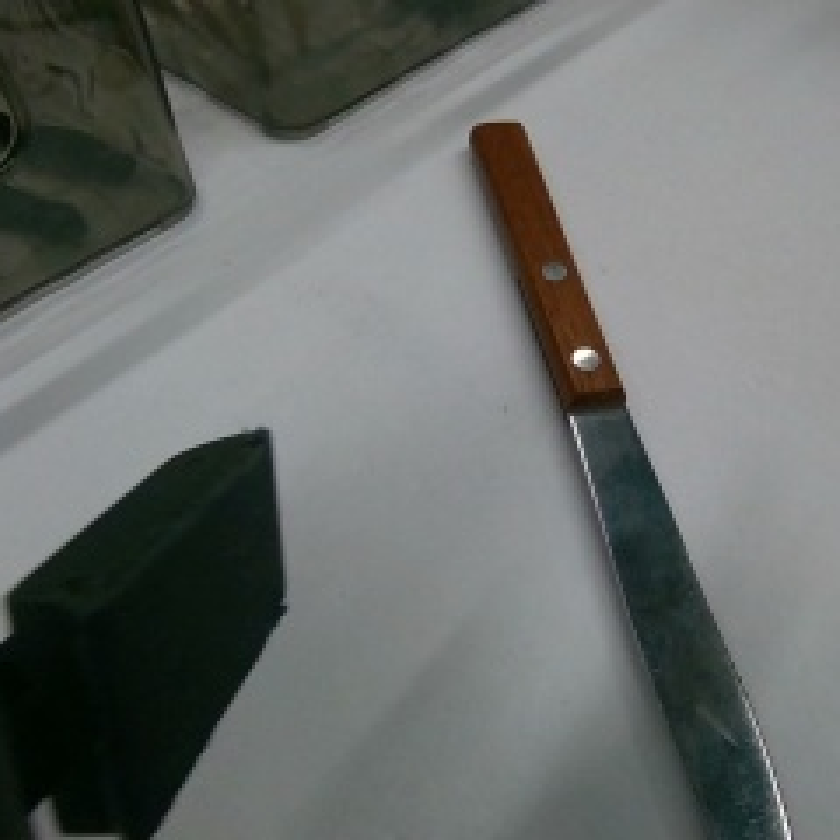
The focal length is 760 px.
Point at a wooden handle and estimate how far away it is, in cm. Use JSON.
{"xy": [575, 351], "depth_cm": 16.2}
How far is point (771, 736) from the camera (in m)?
0.13
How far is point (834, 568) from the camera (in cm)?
14.7
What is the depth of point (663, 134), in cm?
23.1
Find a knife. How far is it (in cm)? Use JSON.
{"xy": [677, 638], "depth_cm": 13.1}
